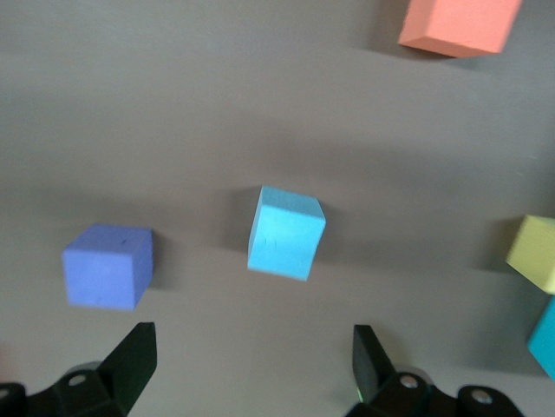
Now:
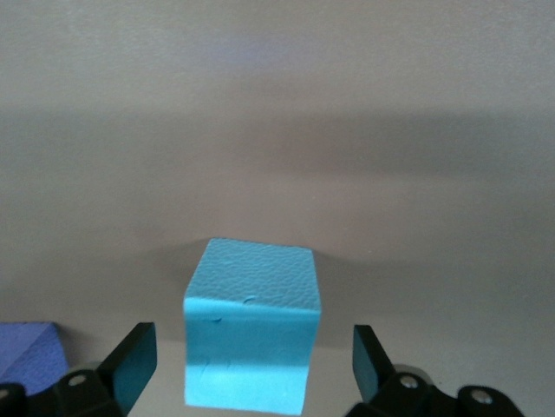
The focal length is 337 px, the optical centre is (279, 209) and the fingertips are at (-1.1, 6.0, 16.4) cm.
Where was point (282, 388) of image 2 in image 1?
[299, 261]
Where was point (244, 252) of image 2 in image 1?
[283, 193]
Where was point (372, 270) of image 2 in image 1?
[349, 215]
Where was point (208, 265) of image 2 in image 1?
[266, 195]
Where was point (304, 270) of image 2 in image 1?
[315, 205]
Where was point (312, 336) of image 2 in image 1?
[319, 235]
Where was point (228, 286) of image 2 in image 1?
[280, 203]
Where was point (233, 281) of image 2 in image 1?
[281, 202]
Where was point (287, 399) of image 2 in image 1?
[301, 268]
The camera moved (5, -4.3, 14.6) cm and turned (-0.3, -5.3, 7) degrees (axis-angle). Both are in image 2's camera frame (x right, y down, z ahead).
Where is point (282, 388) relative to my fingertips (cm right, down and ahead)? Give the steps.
Same point in image 1: (299, 261)
Lens distortion: small
Without the rotation = (299, 261) rotated by (0.3, 5.3, -7) degrees = (337, 255)
Disparity in y = 255 − 388 = -133 px
Pixels from centre = 255 − 209 = 46 px
Depth = (focal length × move down − pixels from centre × move ahead) ÷ disparity = (337 × (-4.3) − 46 × 14.6) ÷ (-133) = (-1449.1 − 671.6) ÷ (-133) = -2120.7 ÷ (-133) = 15.9 cm
Right of the camera = (x − centre x) × depth ÷ focal length = (282 − 279) × 15.9 ÷ 337 = 0.1 cm
Down from the camera = (y − centre y) × depth ÷ focal length = (388 − 209) × 15.9 ÷ 337 = 8.4 cm
Offset = (right, down, depth) − fingertips = (0.1, 8.4, 15.9) − (-1.1, 6.0, 16.4) = (1.2, 2.4, -0.5) cm
Between the fingers? no
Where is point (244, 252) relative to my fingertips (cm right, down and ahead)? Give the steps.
Same point in image 1: (283, 193)
Lens distortion: small
Without the rotation = (283, 193) rotated by (0.3, 5.3, -7) degrees = (312, 189)
Disparity in x = 312 − 244 = 68 px
Pixels from centre = 312 − 279 = 33 px
Depth = (focal length × move right − pixels from centre × move ahead) ÷ disparity = (337 × 5 − 33 × 14.6) ÷ 68 = (1685 − 481.8) ÷ 68 = 1203.2 ÷ 68 = 17.7 cm
Right of the camera = (x − centre x) × depth ÷ focal length = (244 − 279) × 17.7 ÷ 337 = -1.8 cm
Down from the camera = (y − centre y) × depth ÷ focal length = (252 − 209) × 17.7 ÷ 337 = 2.3 cm
Offset = (right, down, depth) − fingertips = (-1.8, 2.3, 17.7) − (-1.1, 6.0, 16.4) = (-0.7, -3.7, 1.3) cm
Between the fingers? no
